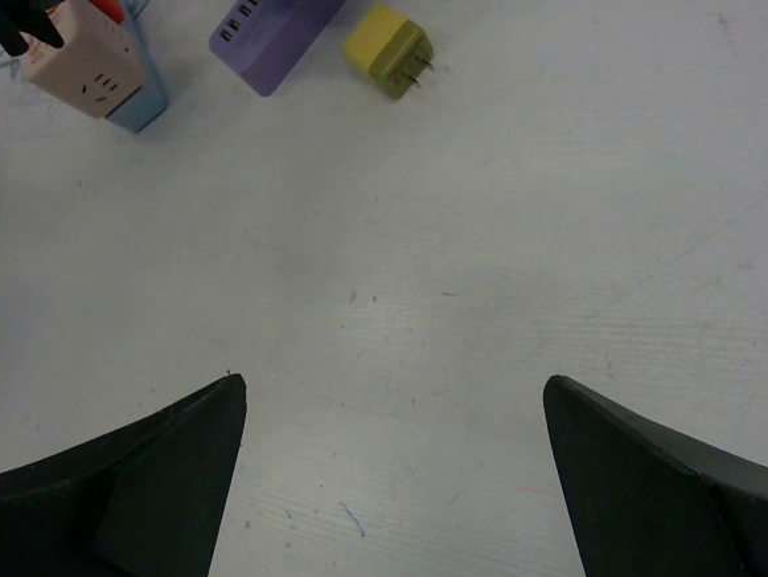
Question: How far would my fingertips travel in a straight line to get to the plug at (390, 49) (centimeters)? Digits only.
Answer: 24.9

